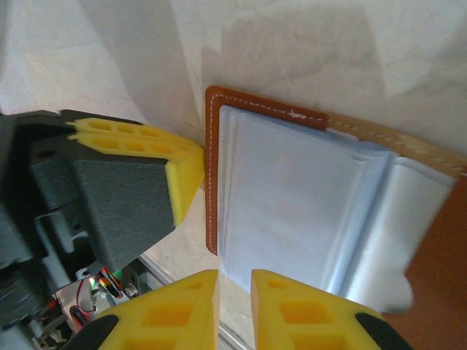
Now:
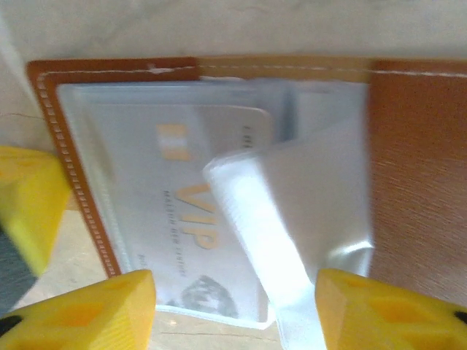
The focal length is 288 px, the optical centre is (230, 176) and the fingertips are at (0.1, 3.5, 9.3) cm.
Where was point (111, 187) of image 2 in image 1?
[233, 183]
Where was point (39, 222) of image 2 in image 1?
[185, 190]
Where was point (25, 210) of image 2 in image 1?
[181, 180]
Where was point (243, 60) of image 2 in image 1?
[363, 125]
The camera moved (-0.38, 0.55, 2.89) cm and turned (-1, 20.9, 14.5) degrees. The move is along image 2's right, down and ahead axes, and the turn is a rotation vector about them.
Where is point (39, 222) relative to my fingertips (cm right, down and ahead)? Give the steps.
Same point in image 1: (185, 190)
Lens distortion: too large to triangulate
Depth ≈ 9.0 cm
Right of the camera = (x - centre x) × depth / focal length = (39 - 230) × 9.0 / 288 = -6.0 cm
Down from the camera = (y - centre y) × depth / focal length = (222 - 176) × 9.0 / 288 = 1.4 cm
From the fingertips = (right, down, depth) - fingertips = (-6.0, 1.4, 9.0) - (0.1, 3.5, 9.3) = (-6.1, -2.1, -0.3) cm
If I closed now, would that point be between the fingertips? no
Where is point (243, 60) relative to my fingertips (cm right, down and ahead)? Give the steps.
Same point in image 1: (363, 125)
Lens distortion: small
Without the rotation = (363, 125) rotated by (1, -20.9, -14.5) degrees = (235, 108)
Disparity in y = 108 - 60 = 48 px
Pixels from centre = 108 - 176 = -68 px
Depth = (focal length × move down - pixels from centre × move ahead) / disparity = (288 × 0.55 - (-68) × 2.89) / 48 = (158.4 - (-196.52)) / 48 = 354.92 / 48 = 7.4 cm
Right of the camera = (x - centre x) × depth / focal length = (243 - 230) × 7.4 / 288 = 0.3 cm
Down from the camera = (y - centre y) × depth / focal length = (60 - 176) × 7.4 / 288 = -3.0 cm
From the fingertips = (right, down, depth) - fingertips = (0.3, -3.0, 7.4) - (0.1, 3.5, 9.3) = (0.2, -6.5, -1.9) cm
If I closed now, would that point be between the fingertips? no
